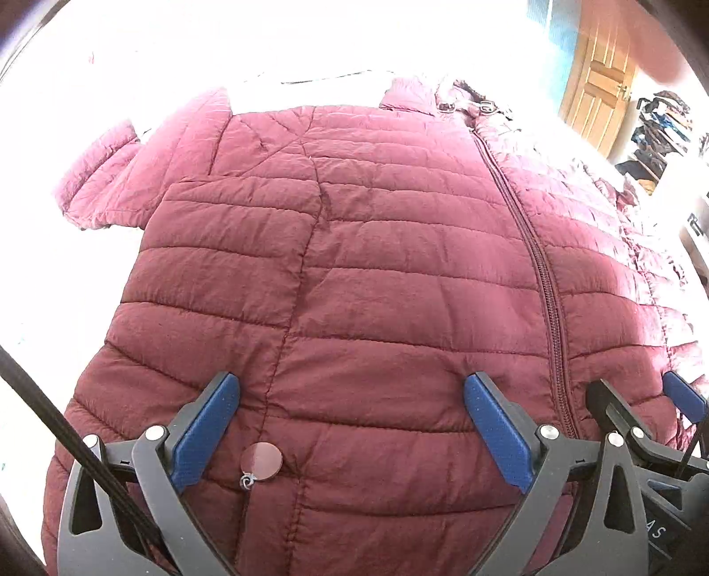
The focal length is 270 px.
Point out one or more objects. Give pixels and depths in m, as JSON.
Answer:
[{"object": "jacket", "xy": [376, 266], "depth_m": 0.136}]

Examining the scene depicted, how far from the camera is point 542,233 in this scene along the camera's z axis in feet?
0.513

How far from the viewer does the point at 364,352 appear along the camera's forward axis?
0.358ft

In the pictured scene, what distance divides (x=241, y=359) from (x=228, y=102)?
0.826 ft

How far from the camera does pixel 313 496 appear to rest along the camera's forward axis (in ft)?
0.248

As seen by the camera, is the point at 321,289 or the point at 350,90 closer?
the point at 321,289

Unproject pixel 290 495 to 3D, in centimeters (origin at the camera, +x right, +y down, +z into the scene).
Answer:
(-2.2, 6.9, 7.5)

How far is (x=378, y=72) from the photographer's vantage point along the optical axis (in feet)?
1.992

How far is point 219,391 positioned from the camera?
0.087m

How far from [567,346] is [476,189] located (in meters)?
0.134

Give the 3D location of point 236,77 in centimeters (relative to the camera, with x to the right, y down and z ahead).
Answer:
(-34.8, -65.5, 56.5)

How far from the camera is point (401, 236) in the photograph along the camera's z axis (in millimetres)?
149

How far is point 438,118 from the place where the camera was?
26.2cm

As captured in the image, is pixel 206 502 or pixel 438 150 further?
pixel 438 150

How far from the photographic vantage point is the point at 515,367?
10.5 centimetres

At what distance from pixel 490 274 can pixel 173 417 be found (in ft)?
0.547

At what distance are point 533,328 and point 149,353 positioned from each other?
18.5cm
